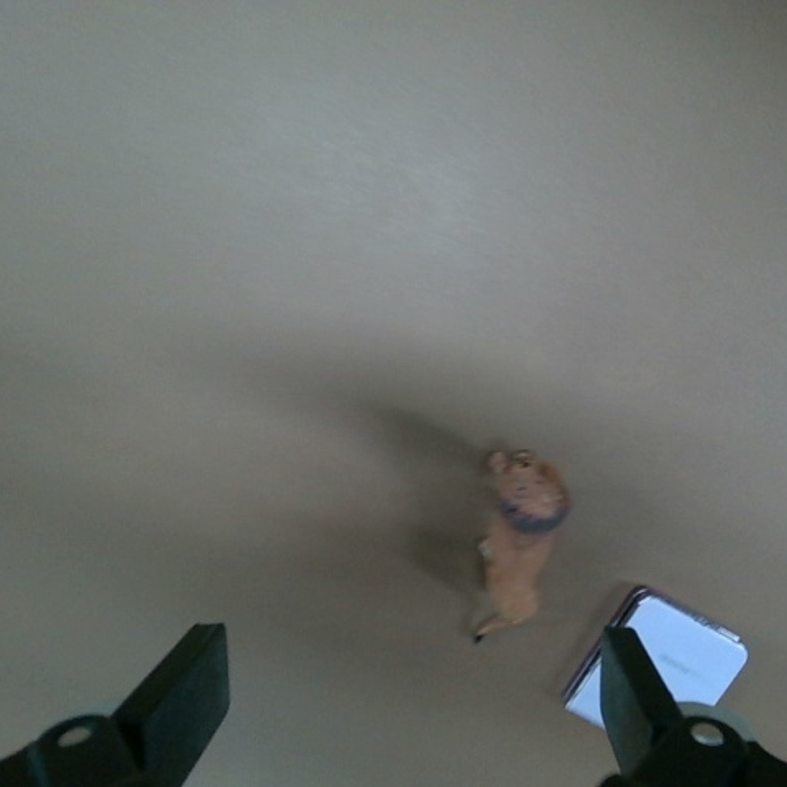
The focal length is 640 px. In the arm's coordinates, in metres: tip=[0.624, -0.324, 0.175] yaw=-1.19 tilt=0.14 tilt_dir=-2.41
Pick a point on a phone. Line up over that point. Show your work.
Phone: pixel (697, 655)
Going straight down, the gripper lands at: (420, 438)
Offset right in the image ≈ 0.160 m
Offset up in the image ≈ -0.135 m
Image right, in the arm's axes = (cos(yaw), sin(yaw)) = (cos(-1.19), sin(-1.19)) = (0.372, -0.928)
Image up, in the arm's axes = (-sin(yaw), cos(yaw)) = (0.928, 0.372)
Move = offset right × image right + offset up × image up = 0.160 × (0.372, -0.928) + (-0.135) × (0.928, 0.372) = (-0.066, -0.199) m
Goal = tip + move = (0.624, -0.324) + (-0.066, -0.199) = (0.558, -0.523) m
Distance to move = √((-0.066)² + (-0.199)²) = 0.210 m
Lined up before the move (within 0.02 m)? 0.210 ≥ 0.02, so no
